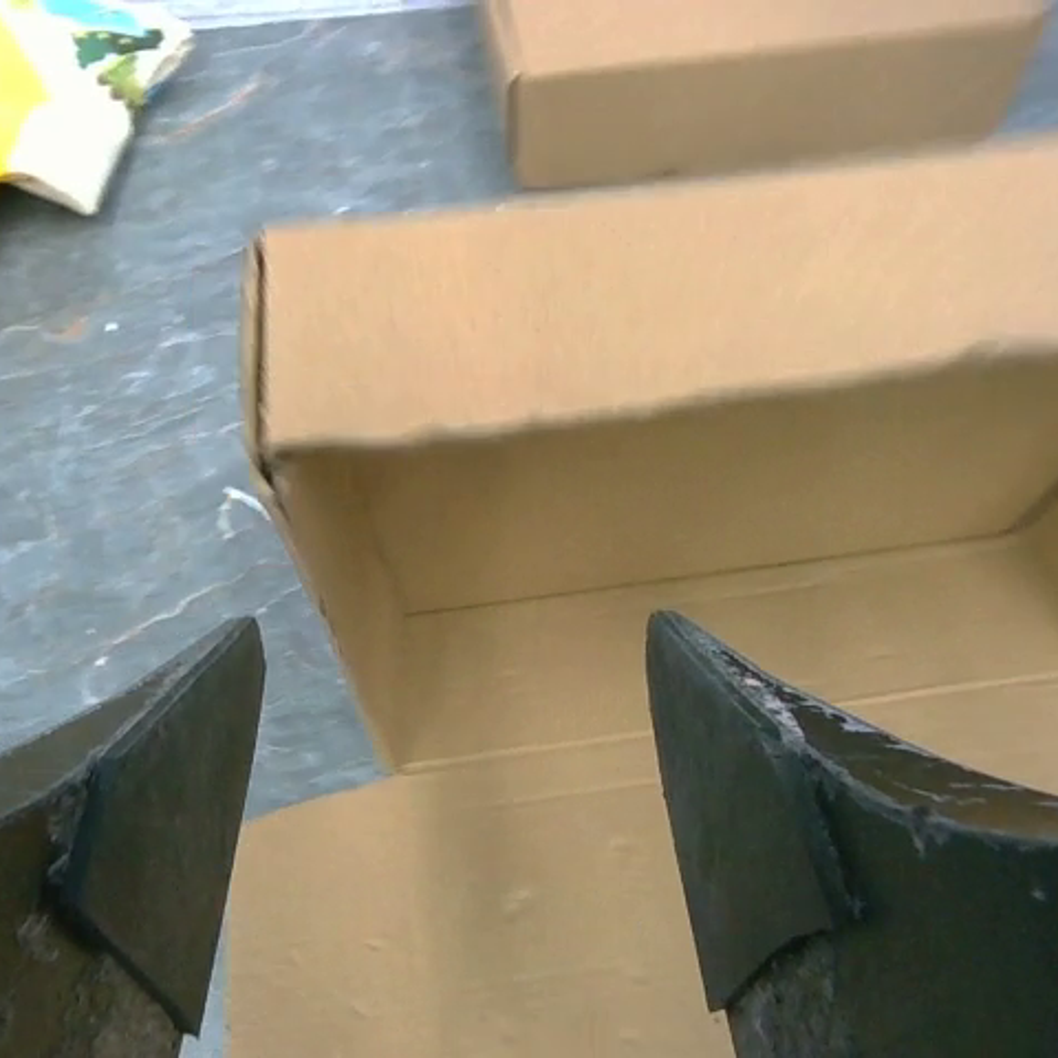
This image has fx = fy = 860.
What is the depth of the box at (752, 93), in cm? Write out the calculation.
True span ≈ 26.5 cm
Endpoints: (497, 93), (1015, 93)
Span in pixels = 1015 - 497 = 518 px
Distance = focal length * true span / span in pixels = 860 * 26.5 / 518 = 44.0 cm
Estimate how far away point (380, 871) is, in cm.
27.9
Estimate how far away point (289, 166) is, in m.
0.475
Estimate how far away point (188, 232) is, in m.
0.452
